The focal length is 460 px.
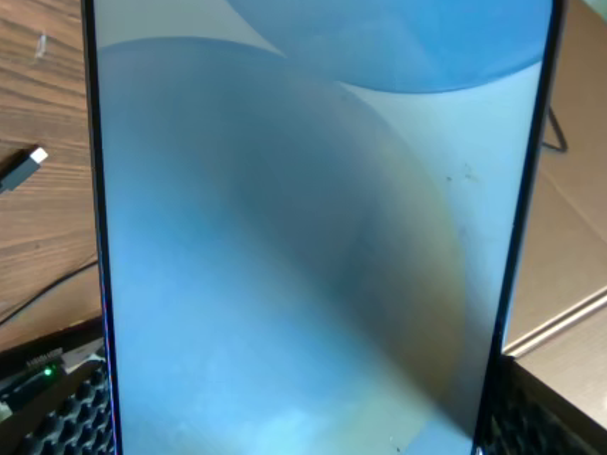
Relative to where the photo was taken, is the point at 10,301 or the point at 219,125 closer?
the point at 219,125

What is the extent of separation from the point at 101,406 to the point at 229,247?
4.7 centimetres

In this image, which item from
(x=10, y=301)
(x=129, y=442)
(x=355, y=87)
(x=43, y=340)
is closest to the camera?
(x=355, y=87)

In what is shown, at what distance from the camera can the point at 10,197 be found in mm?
261

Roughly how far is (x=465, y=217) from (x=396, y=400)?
3.9cm

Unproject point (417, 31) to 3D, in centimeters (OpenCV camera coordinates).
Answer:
(1.8, -3.0, 7.2)

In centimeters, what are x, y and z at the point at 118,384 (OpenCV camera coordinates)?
(-3.7, 3.2, 9.1)

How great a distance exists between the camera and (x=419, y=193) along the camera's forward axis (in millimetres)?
80

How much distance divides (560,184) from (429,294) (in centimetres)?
82.1

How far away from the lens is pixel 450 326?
8.7 cm

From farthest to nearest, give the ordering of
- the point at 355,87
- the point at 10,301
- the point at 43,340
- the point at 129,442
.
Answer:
the point at 43,340, the point at 10,301, the point at 129,442, the point at 355,87

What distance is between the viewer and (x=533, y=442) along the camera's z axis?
82mm

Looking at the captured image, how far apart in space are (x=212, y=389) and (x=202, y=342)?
11 mm

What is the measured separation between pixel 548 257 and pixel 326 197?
0.84 m

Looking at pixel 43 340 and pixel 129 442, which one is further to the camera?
pixel 43 340

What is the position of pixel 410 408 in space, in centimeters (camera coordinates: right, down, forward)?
(2.1, 3.6, 9.3)

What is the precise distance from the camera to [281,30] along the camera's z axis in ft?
0.23

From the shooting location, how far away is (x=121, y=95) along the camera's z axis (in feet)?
0.24

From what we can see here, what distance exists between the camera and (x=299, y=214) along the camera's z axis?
8.1 centimetres

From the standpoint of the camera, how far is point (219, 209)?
80 mm

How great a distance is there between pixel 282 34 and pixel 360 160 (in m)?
0.02

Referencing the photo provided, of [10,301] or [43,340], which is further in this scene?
[43,340]

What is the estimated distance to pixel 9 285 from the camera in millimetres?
348
